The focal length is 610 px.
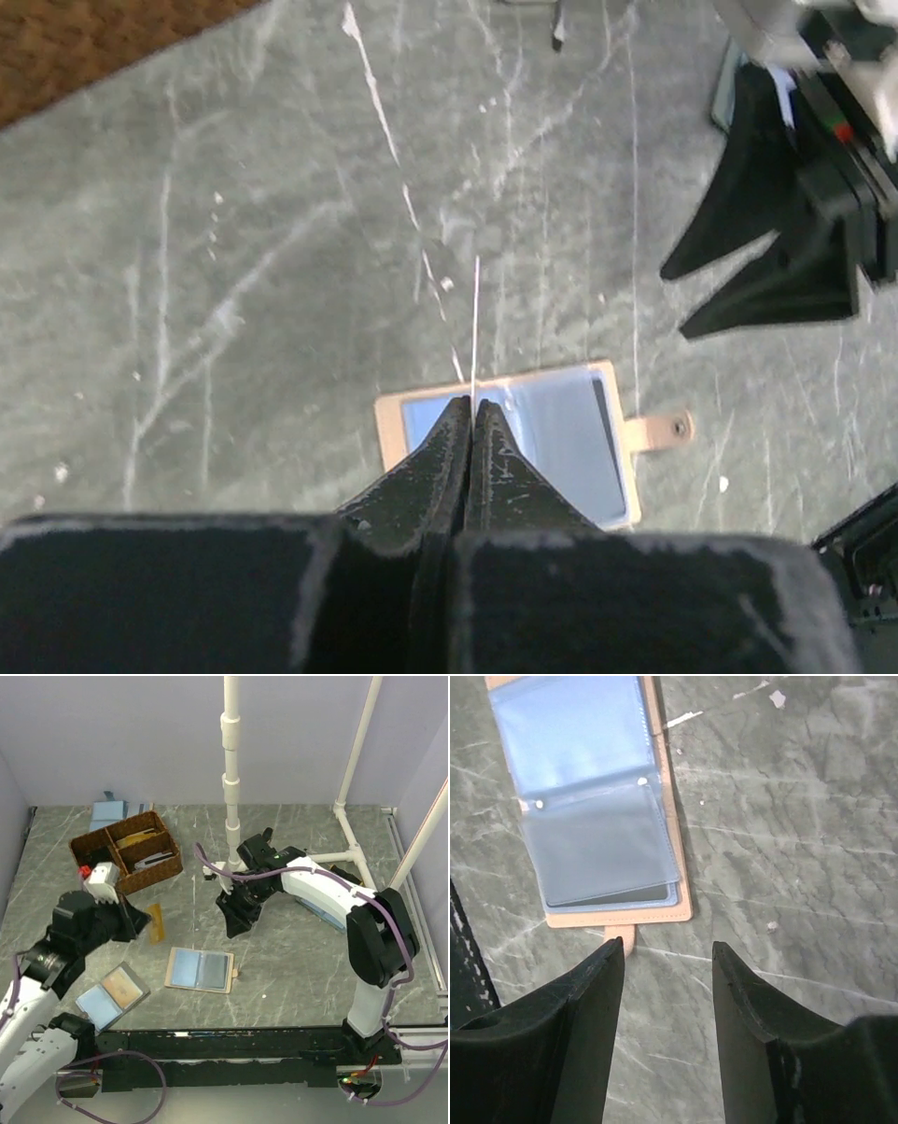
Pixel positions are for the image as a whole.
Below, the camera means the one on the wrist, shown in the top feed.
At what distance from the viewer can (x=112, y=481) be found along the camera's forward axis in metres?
0.277

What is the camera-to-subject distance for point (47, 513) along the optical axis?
0.875 feet

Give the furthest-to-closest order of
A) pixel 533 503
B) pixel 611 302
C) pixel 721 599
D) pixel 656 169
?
1. pixel 656 169
2. pixel 611 302
3. pixel 533 503
4. pixel 721 599

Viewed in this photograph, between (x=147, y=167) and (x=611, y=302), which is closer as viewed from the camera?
(x=147, y=167)

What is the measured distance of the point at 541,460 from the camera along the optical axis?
35.9 cm

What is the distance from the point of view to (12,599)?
33mm

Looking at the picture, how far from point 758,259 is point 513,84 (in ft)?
0.728

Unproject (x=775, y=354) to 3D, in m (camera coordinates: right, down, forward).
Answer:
(0.261, 0.014, 0.459)

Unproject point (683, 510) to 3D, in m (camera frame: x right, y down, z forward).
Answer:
(0.158, 0.117, 0.395)

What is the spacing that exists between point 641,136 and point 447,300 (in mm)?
212

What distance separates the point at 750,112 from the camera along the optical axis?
0.783 feet

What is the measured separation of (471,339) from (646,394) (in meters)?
0.133

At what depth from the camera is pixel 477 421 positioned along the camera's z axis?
12.3 cm

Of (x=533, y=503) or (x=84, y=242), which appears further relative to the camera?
(x=84, y=242)

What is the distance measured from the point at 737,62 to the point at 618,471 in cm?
37.1

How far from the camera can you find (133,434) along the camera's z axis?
0.930 feet

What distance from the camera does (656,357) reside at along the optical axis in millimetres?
409
